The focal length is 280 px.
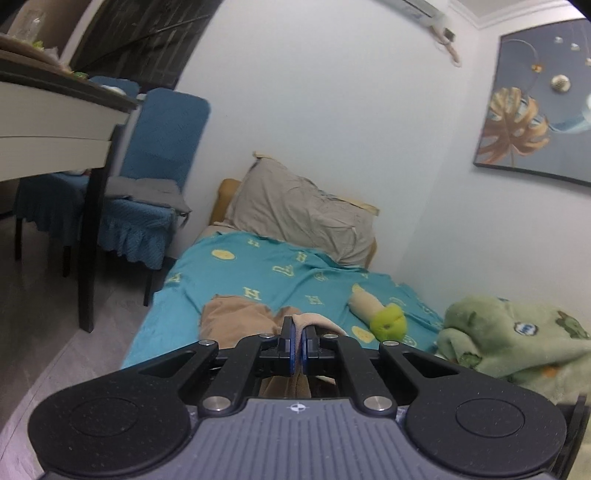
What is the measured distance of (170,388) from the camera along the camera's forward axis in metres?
0.061

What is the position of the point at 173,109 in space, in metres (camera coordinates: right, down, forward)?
(-0.607, -0.716, 1.100)

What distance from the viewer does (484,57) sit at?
109.3 centimetres

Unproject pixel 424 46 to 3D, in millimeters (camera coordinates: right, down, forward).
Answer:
(767, -1284, 1174)

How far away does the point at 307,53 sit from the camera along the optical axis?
113.5 cm

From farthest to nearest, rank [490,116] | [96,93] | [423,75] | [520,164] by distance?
[423,75] → [490,116] → [520,164] → [96,93]

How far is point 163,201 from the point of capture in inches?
39.16

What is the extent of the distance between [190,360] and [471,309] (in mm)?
704

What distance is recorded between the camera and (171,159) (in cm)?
117.8

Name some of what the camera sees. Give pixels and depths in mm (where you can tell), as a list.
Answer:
- tan garment [240, 321]: 392 mm
- table [55, 122]
- grey pillow [303, 214]: 1178 mm
- green blanket [517, 343]: 411 mm

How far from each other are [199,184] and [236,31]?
85.2 cm

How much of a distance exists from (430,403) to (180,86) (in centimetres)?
151.8

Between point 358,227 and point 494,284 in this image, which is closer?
point 494,284

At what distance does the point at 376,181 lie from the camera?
55.45 inches

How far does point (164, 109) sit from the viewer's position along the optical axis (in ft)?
3.553

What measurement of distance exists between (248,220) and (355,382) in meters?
1.103

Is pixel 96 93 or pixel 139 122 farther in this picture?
pixel 139 122

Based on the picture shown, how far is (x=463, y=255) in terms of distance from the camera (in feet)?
3.729
